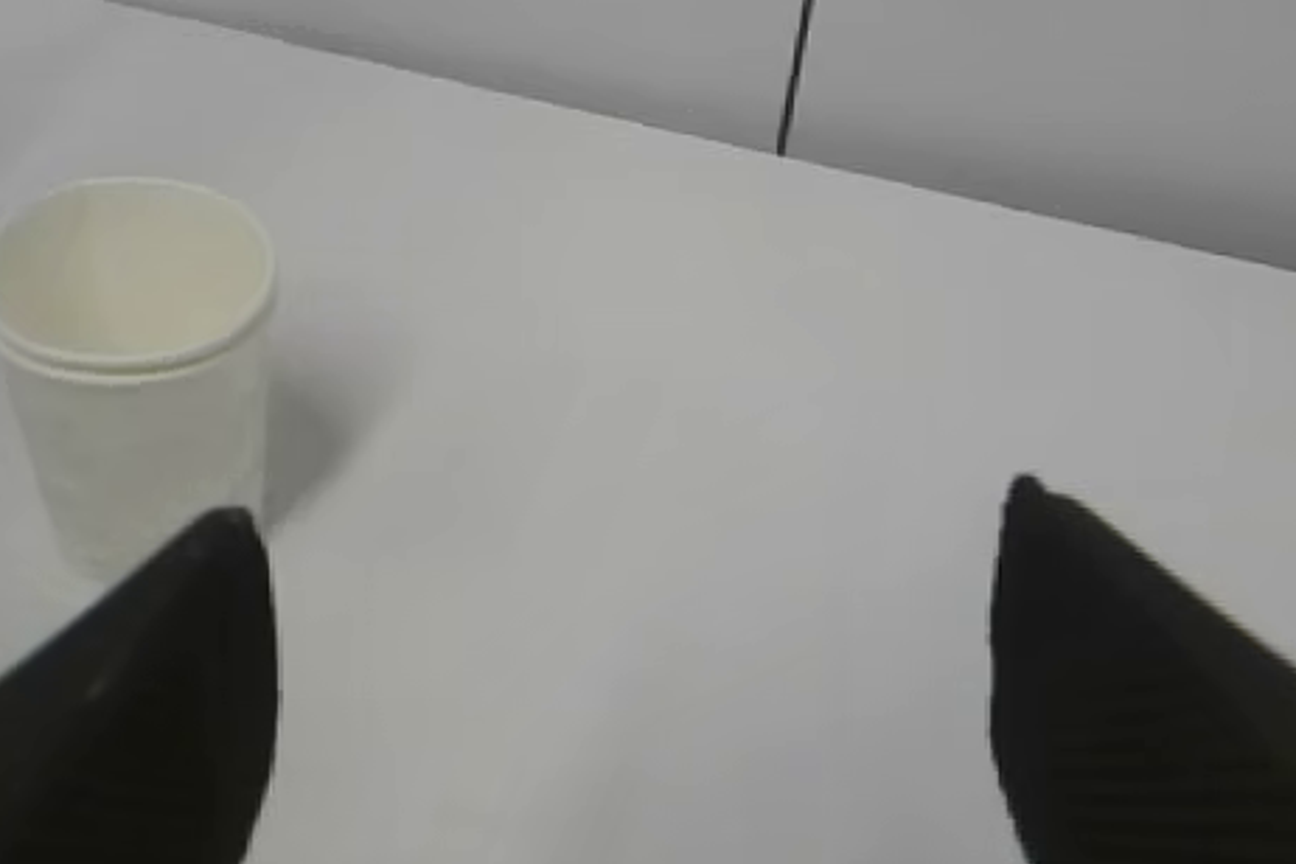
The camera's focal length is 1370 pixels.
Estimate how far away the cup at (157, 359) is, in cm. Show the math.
Actual size: about 6.0 cm
Edges: (15, 411), (268, 320)
Apparent size = sqrt((268 - 15)^2 + (411 - 320)^2) = 269 px
Depth = focal length * actual size / apparent size = 1370 * 6.0 / 269 = 30.6 cm
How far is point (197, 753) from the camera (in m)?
0.099
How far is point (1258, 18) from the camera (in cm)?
53.1
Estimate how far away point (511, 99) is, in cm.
59.4
